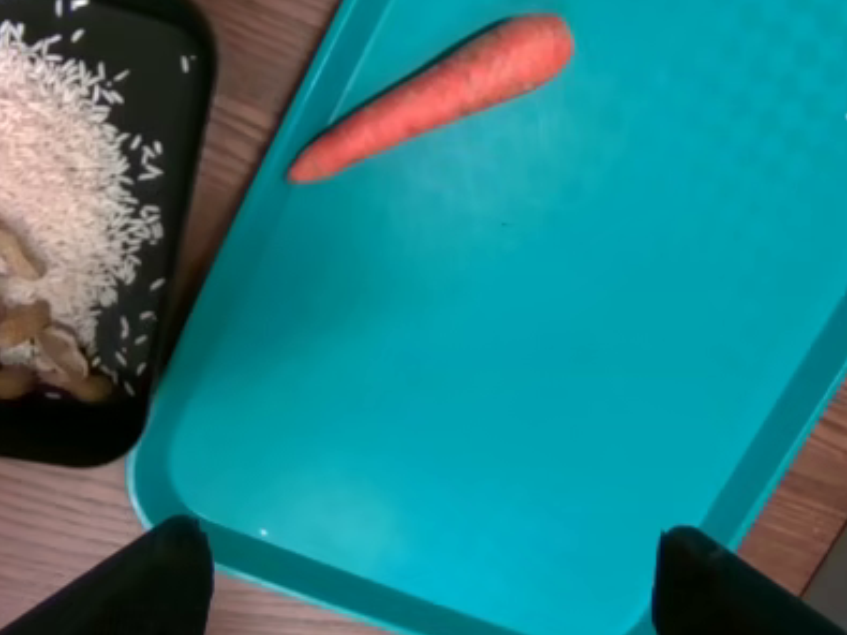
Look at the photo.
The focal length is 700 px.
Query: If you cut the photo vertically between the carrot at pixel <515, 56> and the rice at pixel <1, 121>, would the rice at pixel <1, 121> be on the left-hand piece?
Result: Yes
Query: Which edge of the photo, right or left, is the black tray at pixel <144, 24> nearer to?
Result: Left
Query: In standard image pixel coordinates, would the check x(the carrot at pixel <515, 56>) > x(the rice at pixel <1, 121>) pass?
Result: Yes
